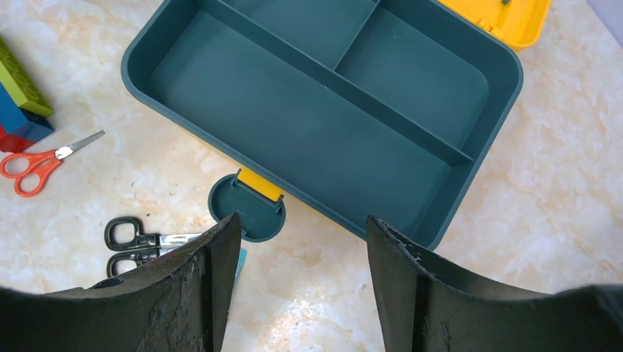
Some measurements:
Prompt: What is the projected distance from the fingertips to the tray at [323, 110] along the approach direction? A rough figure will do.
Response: 9 cm.

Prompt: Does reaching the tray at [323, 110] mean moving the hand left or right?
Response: Right.

